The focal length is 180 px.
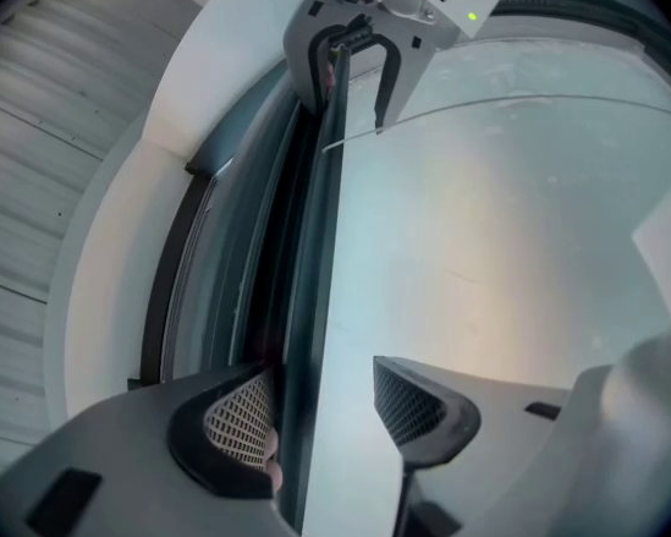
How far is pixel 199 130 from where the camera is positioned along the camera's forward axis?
487mm

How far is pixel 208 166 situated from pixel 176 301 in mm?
560

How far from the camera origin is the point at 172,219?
1.913 ft

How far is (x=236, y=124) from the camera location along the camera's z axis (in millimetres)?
454

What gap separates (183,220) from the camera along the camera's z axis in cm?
60.1

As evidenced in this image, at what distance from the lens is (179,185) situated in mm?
599

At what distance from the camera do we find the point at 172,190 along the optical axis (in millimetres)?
578

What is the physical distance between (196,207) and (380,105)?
0.796 metres

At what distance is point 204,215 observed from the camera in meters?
0.625

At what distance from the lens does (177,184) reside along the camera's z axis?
593 millimetres

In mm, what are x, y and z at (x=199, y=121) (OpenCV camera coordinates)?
(-465, -518, 453)

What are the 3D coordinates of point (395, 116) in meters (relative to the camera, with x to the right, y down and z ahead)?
(0.056, -0.141, 0.140)

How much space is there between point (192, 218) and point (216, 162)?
0.813 feet

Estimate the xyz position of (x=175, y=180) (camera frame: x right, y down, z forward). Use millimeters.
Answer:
(-667, -377, 583)

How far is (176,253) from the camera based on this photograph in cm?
56.9
